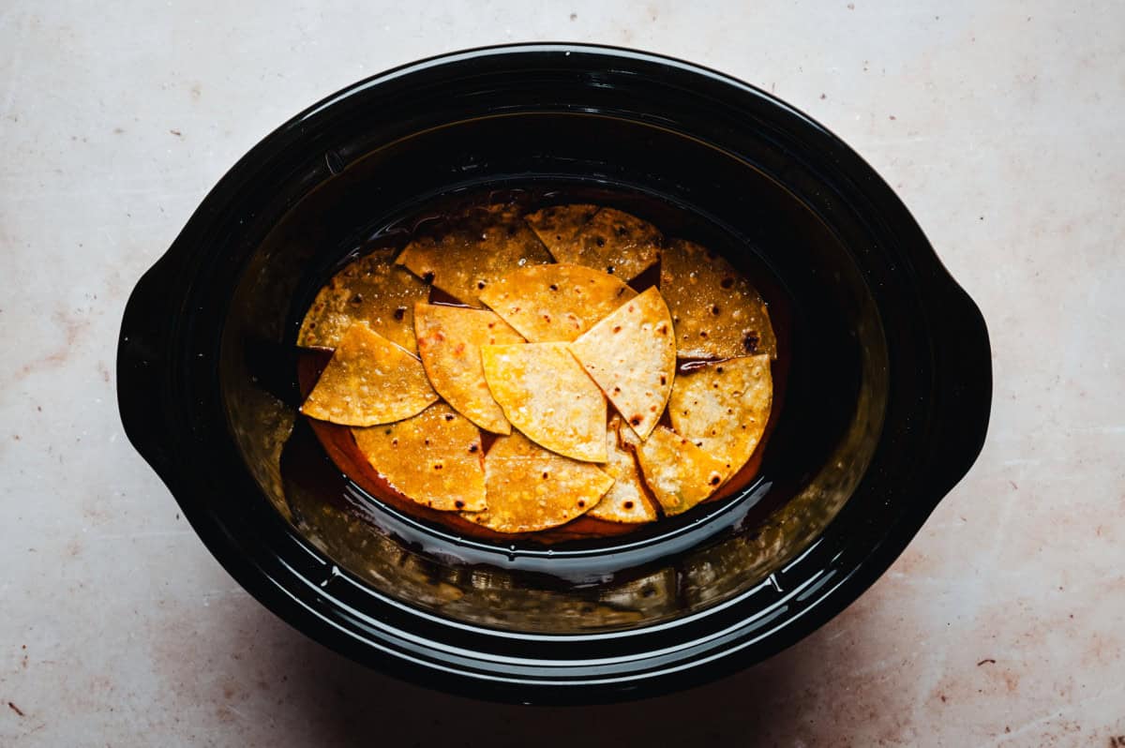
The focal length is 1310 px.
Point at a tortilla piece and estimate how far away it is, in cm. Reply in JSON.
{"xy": [555, 300], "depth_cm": 65.1}
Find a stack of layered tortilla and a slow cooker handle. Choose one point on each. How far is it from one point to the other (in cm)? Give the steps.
Stack of layered tortilla: pixel (545, 366), depth ≈ 64.3 cm
Slow cooker handle: pixel (958, 389), depth ≈ 56.0 cm
Offset in the image plane ≈ 17.8 cm
Depth offset = 64.3 - 56.0 = 8.3 cm
Straight-line distance = √(offset in the image plane² + depth offset²) = √(17.8² + 8.3²) = 19.6 cm
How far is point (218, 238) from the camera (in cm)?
55.8
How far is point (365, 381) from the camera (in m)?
0.641
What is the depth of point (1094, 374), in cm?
66.2
